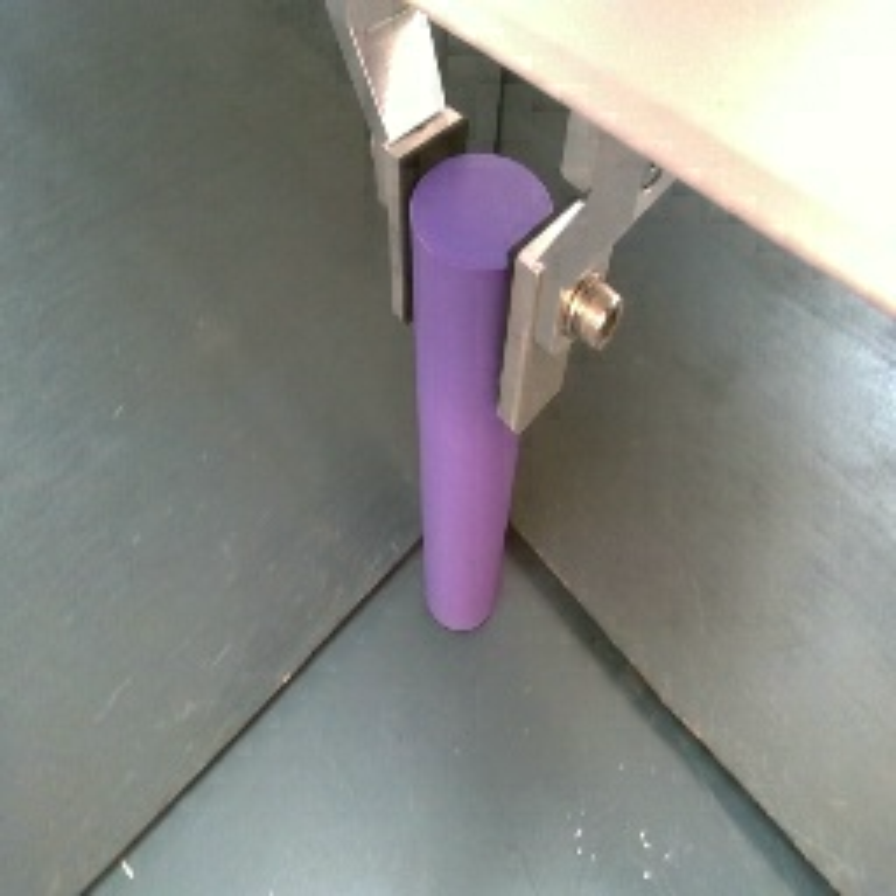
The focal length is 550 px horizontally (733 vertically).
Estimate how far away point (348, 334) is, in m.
0.23
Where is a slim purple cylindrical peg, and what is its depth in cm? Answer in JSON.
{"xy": [467, 215], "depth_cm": 12.7}
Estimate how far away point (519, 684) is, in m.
0.23
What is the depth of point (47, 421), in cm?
17.7
